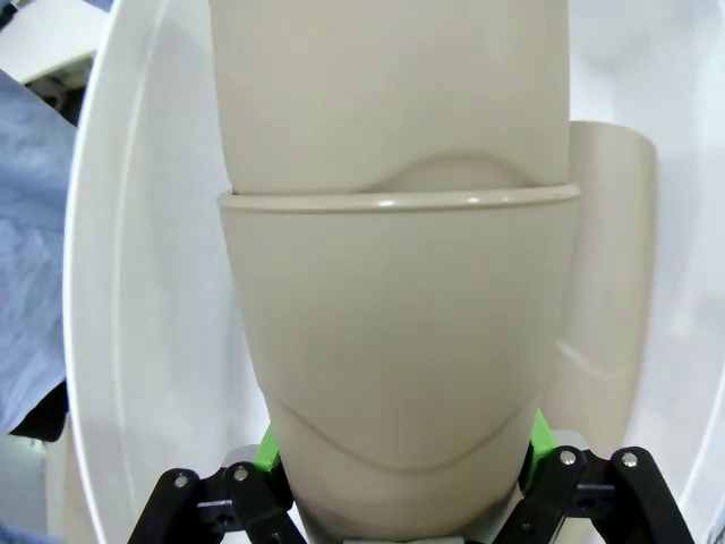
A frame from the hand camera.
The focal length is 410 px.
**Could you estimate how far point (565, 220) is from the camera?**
2.8in

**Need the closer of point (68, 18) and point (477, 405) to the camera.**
point (477, 405)

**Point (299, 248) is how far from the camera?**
2.7in

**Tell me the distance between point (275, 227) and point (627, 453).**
4.2in

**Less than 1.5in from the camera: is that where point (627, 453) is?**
no

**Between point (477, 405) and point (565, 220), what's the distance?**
1.6in

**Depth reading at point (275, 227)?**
2.7in

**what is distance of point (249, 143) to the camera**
2.7in

